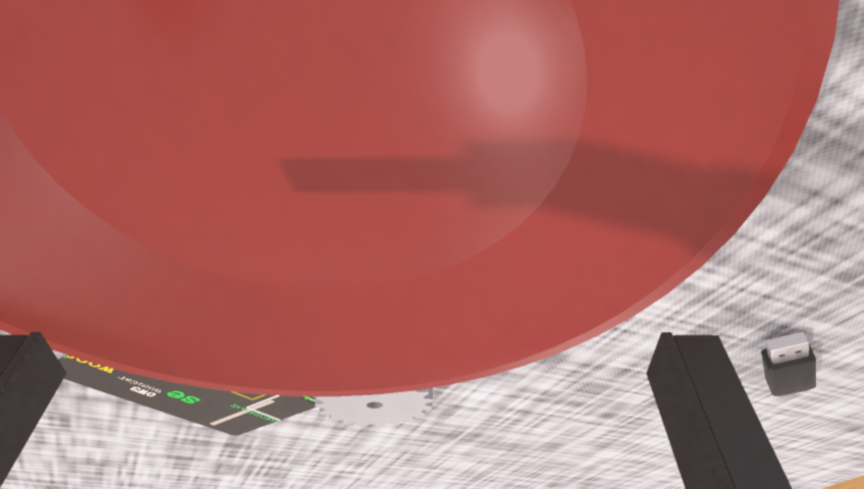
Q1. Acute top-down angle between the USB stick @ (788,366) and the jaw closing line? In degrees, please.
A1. 63 degrees

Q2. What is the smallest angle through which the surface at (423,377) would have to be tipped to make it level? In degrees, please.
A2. 38 degrees

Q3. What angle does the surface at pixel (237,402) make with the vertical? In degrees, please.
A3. 90 degrees

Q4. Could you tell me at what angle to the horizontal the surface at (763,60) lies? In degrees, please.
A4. 32 degrees

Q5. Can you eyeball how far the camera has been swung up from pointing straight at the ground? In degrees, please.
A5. 52 degrees

